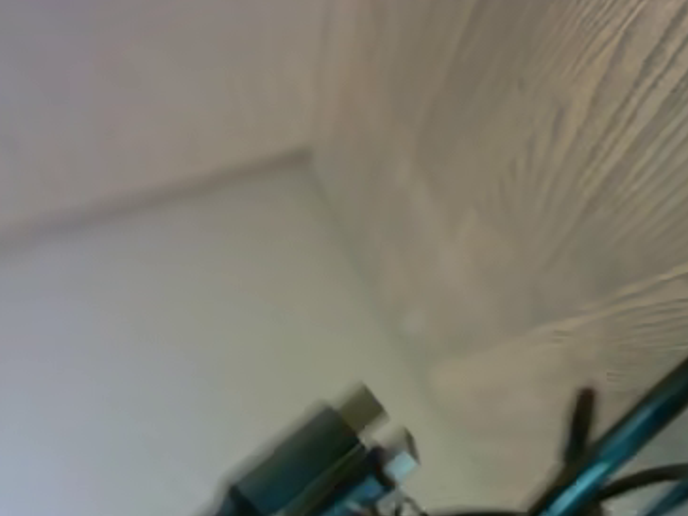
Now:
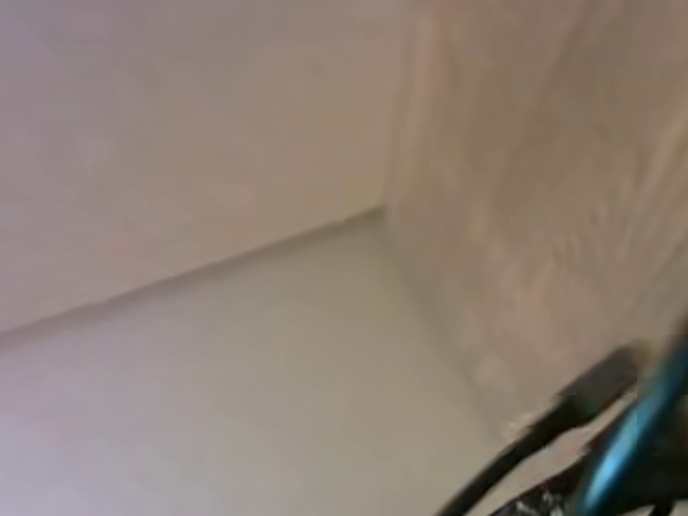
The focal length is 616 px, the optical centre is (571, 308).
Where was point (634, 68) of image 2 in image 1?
[550, 20]
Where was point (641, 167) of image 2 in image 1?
[557, 122]
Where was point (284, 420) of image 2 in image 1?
[201, 366]
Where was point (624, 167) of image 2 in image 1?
[541, 121]
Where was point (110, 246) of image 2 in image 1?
out of view
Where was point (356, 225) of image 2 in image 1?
[279, 166]
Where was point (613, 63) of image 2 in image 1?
[530, 12]
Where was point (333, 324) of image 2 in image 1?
[254, 268]
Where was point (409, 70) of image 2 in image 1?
[330, 4]
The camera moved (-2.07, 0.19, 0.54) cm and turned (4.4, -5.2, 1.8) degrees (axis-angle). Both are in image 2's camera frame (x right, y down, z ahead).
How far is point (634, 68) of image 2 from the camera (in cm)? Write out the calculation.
Match in image 1: (550, 20)
Lens distortion: small
Without the rotation = (550, 20) rotated by (-4.4, 5.2, -1.8) degrees = (598, 76)
Disparity in x = 598 - 634 = -36 px
Pixels from centre = 598 - 571 = 27 px
Depth = (focal length × move right - pixels from centre × move ahead) / disparity = (616 × (-2.07) - 27 × 0.54) / (-36) = (-1275.12 - 14.58) / (-36) = -1289.7 / (-36) = 35.8 cm
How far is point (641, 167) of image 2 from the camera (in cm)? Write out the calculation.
Match in image 1: (557, 122)
Lens distortion: small
Without the rotation = (557, 122) rotated by (-4.4, 5.2, -1.8) degrees = (608, 172)
Disparity in x = 608 - 641 = -33 px
Pixels from centre = 608 - 571 = 37 px
Depth = (focal length × move right - pixels from centre × move ahead) / disparity = (616 × (-2.07) - 37 × 0.54) / (-33) = (-1275.12 - 19.98) / (-33) = -1295.1 / (-33) = 39.2 cm
